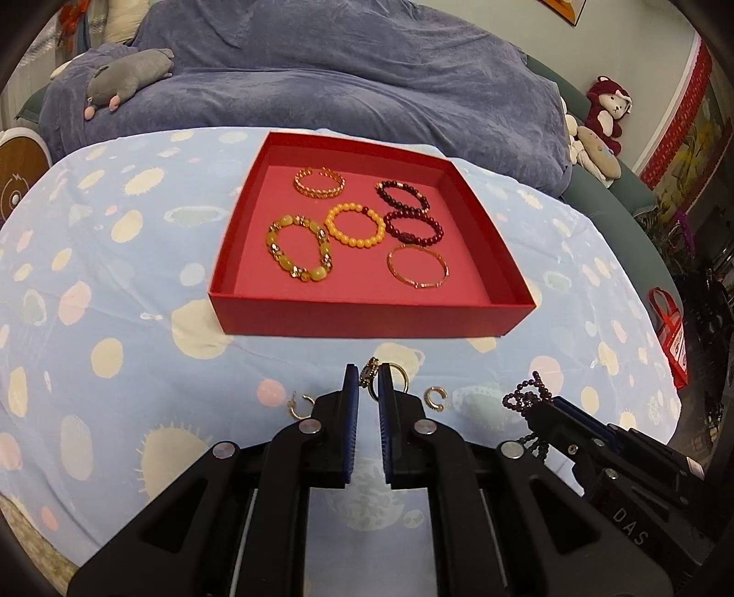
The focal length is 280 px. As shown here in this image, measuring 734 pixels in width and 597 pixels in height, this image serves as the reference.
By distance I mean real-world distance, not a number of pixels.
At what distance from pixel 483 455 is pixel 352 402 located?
1.85 inches

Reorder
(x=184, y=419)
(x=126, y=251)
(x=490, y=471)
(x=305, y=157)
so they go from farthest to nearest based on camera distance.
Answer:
(x=305, y=157)
(x=126, y=251)
(x=184, y=419)
(x=490, y=471)

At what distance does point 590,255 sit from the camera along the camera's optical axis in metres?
0.417

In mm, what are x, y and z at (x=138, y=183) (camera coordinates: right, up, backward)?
(-294, 147, -249)

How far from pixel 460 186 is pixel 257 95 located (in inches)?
28.63

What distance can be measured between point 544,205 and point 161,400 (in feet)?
2.126

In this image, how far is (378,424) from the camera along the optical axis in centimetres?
17.3

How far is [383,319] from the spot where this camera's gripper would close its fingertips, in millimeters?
59

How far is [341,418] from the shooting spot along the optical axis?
0.275ft

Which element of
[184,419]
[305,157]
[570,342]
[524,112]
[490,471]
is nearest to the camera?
[490,471]

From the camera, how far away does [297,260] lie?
0.235 metres

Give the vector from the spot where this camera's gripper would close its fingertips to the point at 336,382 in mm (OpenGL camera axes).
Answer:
(-21, -22, -53)

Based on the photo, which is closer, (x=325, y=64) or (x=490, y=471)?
(x=490, y=471)

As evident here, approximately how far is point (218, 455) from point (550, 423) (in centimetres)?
15.1

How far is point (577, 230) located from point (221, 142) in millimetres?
678

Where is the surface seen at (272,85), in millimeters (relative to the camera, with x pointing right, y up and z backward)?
(-307, 683, -677)

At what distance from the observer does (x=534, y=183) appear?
954 millimetres

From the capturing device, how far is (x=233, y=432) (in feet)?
0.479

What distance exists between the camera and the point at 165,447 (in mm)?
125

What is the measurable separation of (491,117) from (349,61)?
0.635m

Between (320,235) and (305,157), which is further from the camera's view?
(305,157)

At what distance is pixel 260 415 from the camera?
6.20 inches

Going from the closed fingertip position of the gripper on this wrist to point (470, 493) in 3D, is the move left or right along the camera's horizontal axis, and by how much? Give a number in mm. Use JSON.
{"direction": "right", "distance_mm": 24}

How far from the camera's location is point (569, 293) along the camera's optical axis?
0.314 metres

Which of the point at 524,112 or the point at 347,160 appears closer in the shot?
the point at 347,160

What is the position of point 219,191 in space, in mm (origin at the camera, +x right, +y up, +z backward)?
(-166, 119, -268)

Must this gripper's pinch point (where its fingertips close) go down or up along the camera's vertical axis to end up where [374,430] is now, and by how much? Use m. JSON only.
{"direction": "down", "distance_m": 0.051}
